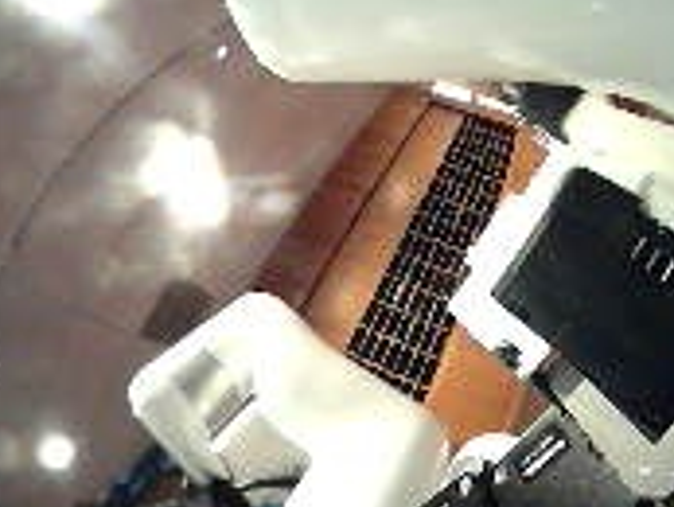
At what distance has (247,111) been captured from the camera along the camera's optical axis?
95.82 inches

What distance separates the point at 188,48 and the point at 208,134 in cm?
67.9

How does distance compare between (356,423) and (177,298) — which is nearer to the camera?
(356,423)

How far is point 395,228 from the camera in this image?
10.888 ft

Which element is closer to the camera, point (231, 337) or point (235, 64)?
point (231, 337)

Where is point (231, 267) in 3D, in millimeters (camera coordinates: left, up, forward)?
(1064, -133, 2983)

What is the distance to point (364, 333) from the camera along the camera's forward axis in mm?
2874

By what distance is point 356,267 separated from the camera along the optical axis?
10.518 ft

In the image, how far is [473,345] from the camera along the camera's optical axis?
252.0cm

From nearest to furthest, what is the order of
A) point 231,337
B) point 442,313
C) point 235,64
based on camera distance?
1. point 231,337
2. point 235,64
3. point 442,313

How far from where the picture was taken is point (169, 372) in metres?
0.243

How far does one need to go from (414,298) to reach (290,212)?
1724 millimetres

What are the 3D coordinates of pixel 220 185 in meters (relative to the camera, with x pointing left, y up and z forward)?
(1.029, 0.584, 2.535)

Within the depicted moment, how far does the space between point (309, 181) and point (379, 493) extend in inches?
141.45

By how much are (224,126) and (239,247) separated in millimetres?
1178

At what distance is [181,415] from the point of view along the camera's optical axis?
22.4 centimetres

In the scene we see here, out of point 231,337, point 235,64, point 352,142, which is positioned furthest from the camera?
point 352,142

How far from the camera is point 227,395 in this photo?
0.261 m

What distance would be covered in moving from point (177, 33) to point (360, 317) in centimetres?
283.5

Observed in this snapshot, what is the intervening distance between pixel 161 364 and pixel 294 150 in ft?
10.336

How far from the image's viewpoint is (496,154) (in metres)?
3.514

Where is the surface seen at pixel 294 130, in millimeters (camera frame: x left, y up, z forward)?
(479, 1271, 3010)
